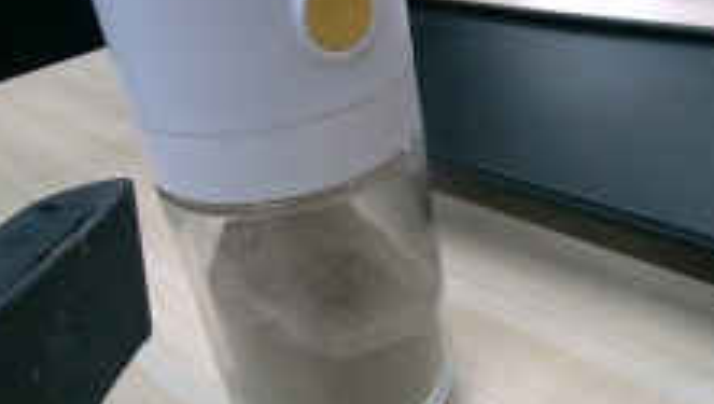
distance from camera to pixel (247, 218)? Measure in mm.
160 mm

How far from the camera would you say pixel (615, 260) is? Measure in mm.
257 mm

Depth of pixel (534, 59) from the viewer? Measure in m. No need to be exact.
0.42 m

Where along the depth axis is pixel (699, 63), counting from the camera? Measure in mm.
373 mm

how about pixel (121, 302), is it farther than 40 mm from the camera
yes

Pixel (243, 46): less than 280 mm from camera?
yes

